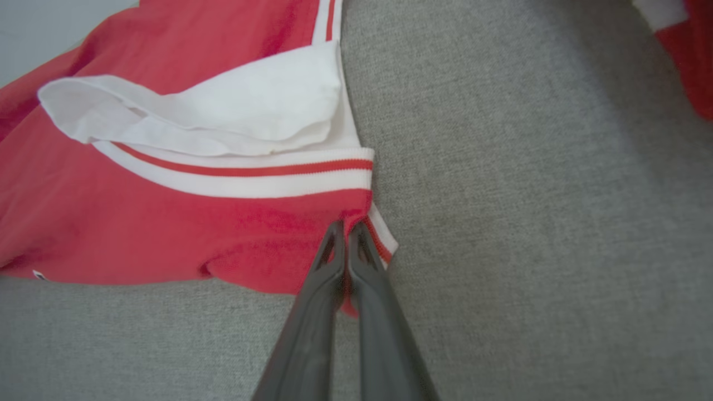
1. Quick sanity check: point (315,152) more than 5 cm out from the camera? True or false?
true
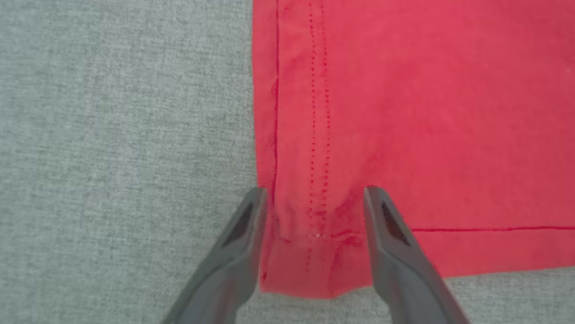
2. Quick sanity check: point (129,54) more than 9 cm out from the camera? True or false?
true
